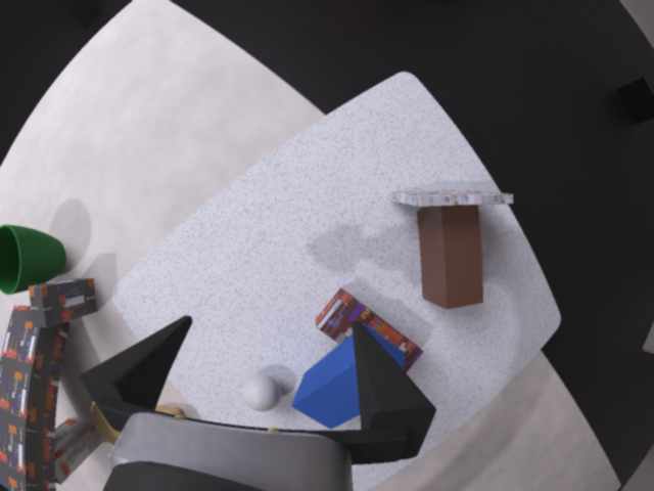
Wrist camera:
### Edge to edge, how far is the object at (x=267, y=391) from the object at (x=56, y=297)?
around 0.203 m

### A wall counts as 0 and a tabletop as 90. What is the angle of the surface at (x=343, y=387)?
around 61°

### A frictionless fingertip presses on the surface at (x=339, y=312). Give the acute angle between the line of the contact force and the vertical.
around 0°

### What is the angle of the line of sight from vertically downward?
around 4°

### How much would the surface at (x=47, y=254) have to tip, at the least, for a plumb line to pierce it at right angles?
around 81°

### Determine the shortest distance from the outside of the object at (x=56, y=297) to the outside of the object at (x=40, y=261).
around 0.019 m

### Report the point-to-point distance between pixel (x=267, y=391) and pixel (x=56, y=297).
around 0.240 m

